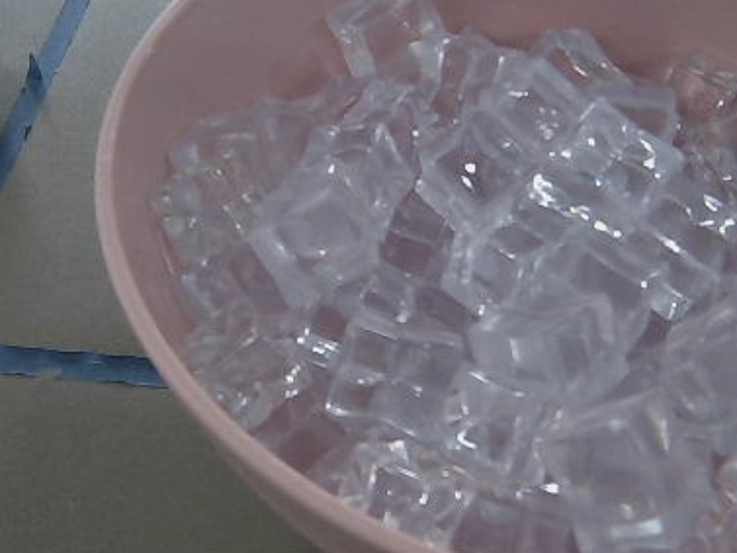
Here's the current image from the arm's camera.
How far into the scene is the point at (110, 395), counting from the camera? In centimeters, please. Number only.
25.6
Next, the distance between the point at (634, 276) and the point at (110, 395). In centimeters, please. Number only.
14.6
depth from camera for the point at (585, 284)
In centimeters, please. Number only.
20.6
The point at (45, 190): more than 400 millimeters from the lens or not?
no
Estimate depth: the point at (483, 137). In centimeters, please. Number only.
22.8
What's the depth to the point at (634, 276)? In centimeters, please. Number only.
20.7
